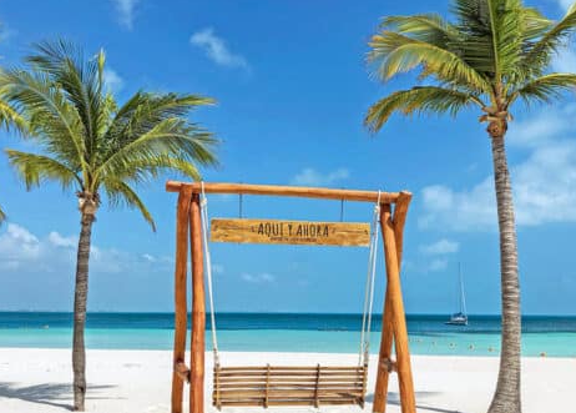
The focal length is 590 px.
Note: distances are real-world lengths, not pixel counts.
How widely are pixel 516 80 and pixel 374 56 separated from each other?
6.42 feet

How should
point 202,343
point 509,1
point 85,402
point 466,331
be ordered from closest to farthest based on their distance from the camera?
point 202,343 < point 509,1 < point 85,402 < point 466,331

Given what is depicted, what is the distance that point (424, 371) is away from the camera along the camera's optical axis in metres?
14.8

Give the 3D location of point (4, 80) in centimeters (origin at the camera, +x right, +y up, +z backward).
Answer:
(-377, 167, -782)

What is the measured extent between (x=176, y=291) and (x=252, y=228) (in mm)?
1330

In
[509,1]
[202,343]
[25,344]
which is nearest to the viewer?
[202,343]

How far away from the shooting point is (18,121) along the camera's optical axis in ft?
29.3

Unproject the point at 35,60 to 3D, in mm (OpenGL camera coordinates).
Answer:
(-3501, 2020, -8171)

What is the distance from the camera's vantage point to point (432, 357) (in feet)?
61.7

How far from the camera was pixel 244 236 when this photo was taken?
6.49m

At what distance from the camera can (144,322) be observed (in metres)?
78.0

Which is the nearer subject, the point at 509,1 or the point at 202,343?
the point at 202,343

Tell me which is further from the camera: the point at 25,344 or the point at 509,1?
the point at 25,344

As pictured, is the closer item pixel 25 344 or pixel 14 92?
pixel 14 92

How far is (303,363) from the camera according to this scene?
1794cm

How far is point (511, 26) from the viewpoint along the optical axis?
763cm

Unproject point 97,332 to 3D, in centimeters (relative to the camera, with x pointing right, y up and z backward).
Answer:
(-1726, -1143, -5293)

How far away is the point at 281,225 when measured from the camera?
21.5 ft

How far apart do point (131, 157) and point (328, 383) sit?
4248 millimetres

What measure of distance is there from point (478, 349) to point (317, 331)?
25.7 m

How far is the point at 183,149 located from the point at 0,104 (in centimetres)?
273

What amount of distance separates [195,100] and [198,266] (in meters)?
3.33

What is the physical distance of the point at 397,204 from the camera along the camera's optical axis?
694cm
